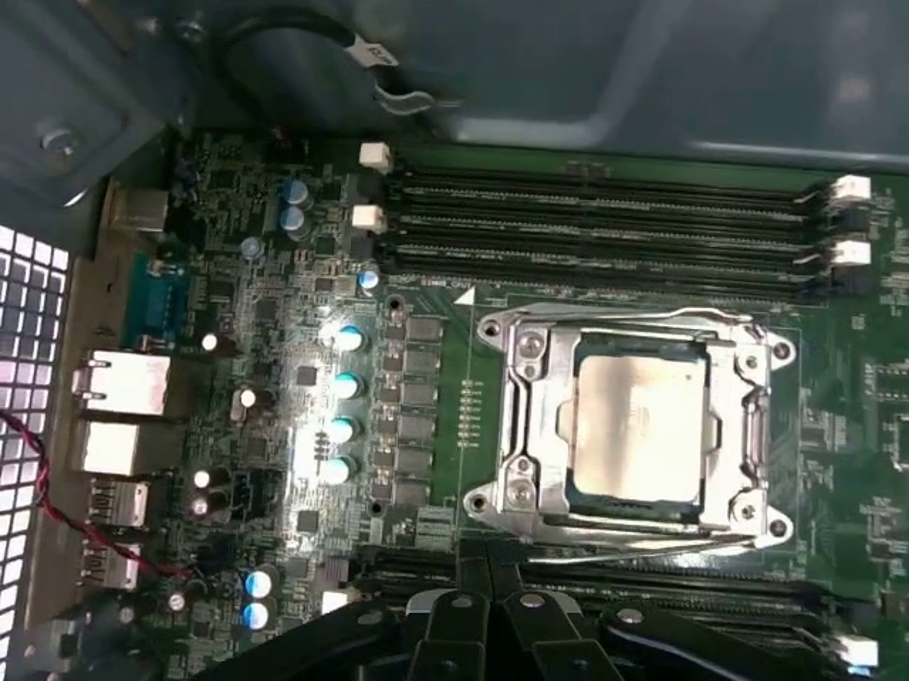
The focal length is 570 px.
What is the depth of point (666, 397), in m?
0.175
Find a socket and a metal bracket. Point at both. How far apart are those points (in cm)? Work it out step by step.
Socket: at (632, 427), depth ≈ 17.5 cm
Metal bracket: at (519, 427), depth ≈ 17.9 cm
Offset across the image ≈ 3.5 cm
Depth offset = 17.9 - 17.5 = 0.4 cm
Distance = √(offset across the image² + depth offset²) = √(3.5² + 0.4²) = 3.5 cm
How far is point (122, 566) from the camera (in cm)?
16.6
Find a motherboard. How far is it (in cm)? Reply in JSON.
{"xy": [286, 369], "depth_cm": 18.7}
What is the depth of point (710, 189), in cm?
18.8
